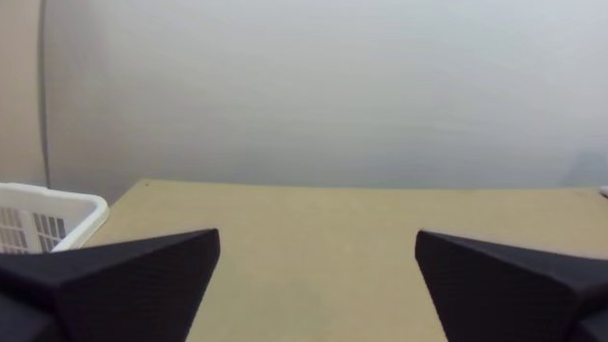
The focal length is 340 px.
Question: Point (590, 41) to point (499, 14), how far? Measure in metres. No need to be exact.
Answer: about 0.34 m

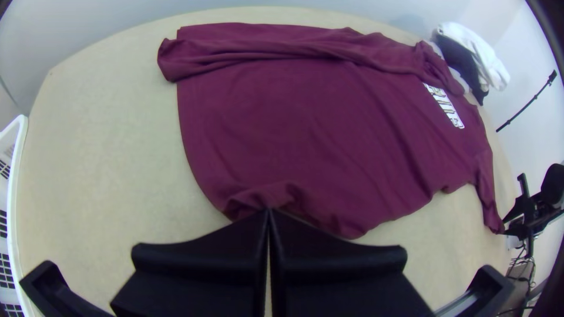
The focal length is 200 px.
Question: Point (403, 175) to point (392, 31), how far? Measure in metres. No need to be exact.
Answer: about 0.44 m

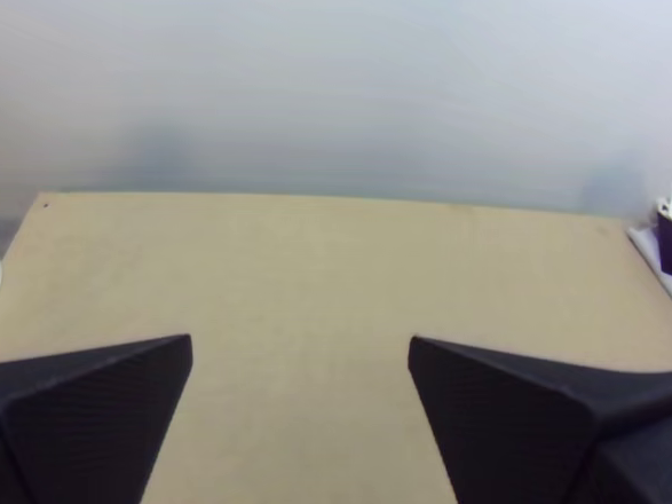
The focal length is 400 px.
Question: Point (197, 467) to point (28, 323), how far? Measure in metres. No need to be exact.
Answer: about 0.22 m

